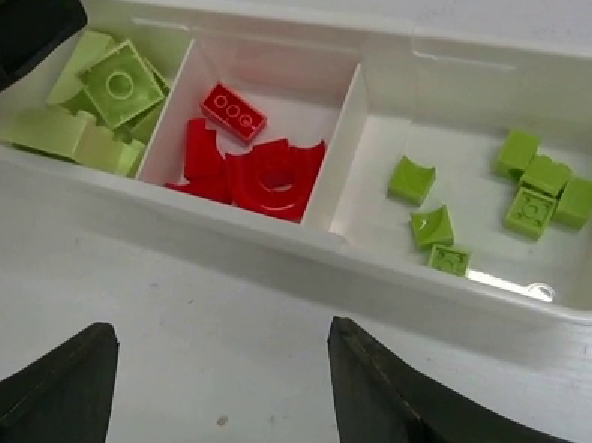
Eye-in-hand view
Operator: Measure the width of the lime green brick at (411,181) from the image.
Robot: 1.8cm
Operator: How far from the red lego at (225,107) is the lime green brick at (411,181)?
Robot: 10.1cm
